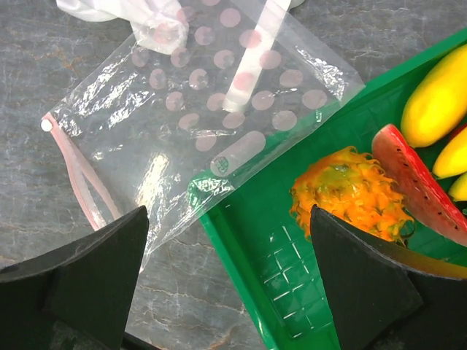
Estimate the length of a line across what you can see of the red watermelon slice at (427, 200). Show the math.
Actual size ≈ 14.3 cm
Endpoints: (376, 133), (459, 243)
Size in pixels = √((459 - 376)² + (243 - 133)²) = 138 px
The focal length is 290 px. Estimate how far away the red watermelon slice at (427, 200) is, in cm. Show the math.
Distance = focal length · actual size / size in pixels = 290 · 14.3 / 138 = 30.1 cm
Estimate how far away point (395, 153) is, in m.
0.294
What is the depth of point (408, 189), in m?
0.312
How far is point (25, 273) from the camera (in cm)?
7.1
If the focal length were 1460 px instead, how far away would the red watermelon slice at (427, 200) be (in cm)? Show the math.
Distance = focal length · actual size / size in pixels = 1460 · 14.3 / 138 = 151.3 cm
